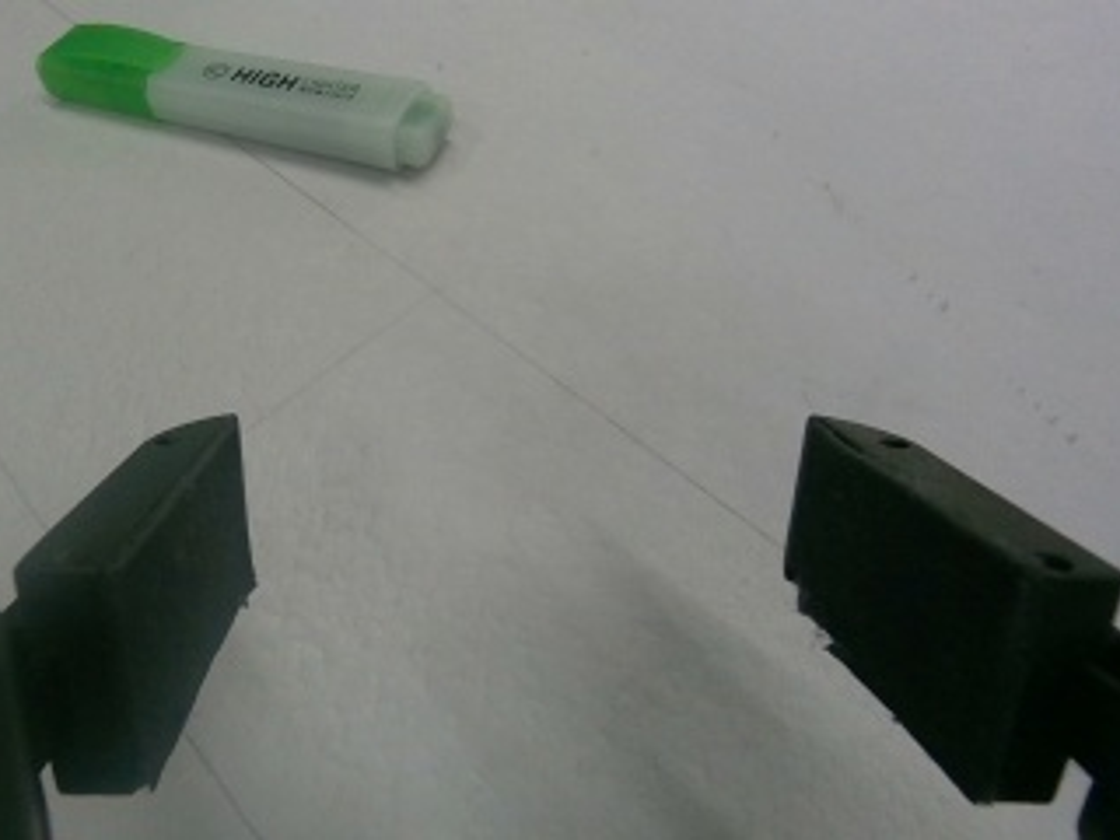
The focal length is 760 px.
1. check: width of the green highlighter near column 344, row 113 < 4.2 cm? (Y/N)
Y
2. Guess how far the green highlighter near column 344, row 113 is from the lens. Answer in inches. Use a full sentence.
Along the camera's viewing axis, the green highlighter near column 344, row 113 is 7.4 in out.
